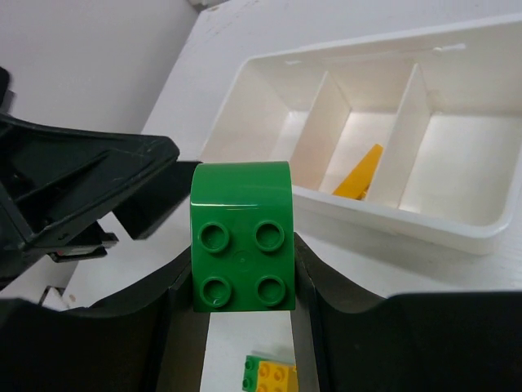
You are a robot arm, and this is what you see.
(1) Depth estimate for the small green square plastic brick at (x=241, y=216), please. Say it as you would aloud.
Solution: Ten centimetres.
(2) narrower than 1 centimetre, the small green square plastic brick at (x=241, y=216)?
Solution: No.
(3) If I drew a straight line from the yellow lego at (x=352, y=188) to the small green square plastic brick at (x=241, y=216), how long would it be? Say it as you would aloud.
Solution: Twenty centimetres.
(4) Tell me the actual length of the small green square plastic brick at (x=241, y=216). Say it as you would aloud.
Solution: Five centimetres.
